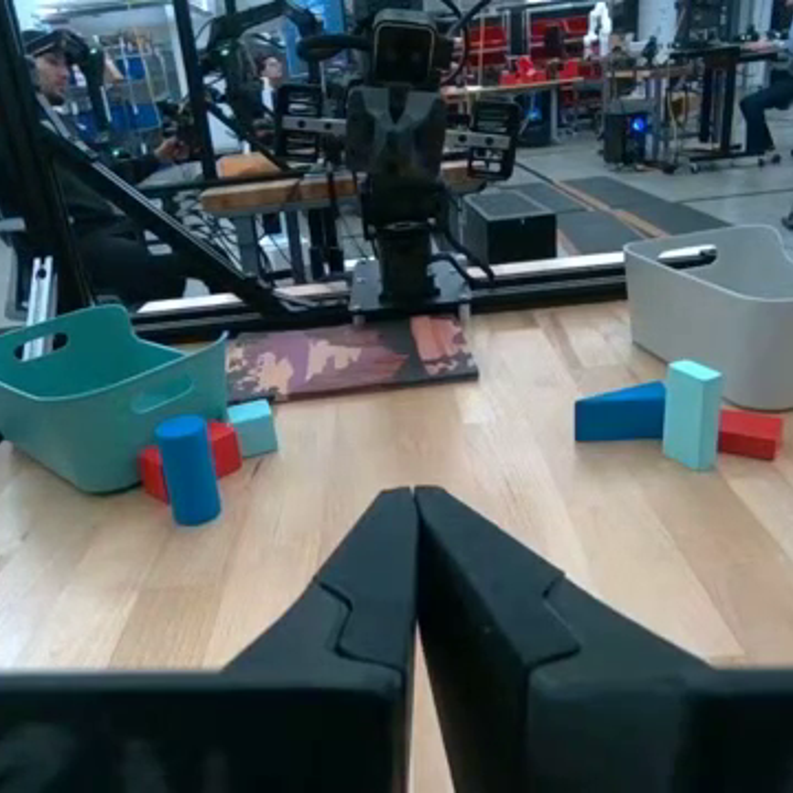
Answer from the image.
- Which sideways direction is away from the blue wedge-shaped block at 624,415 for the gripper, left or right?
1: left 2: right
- 1
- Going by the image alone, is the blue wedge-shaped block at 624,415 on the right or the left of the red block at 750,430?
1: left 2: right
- 1
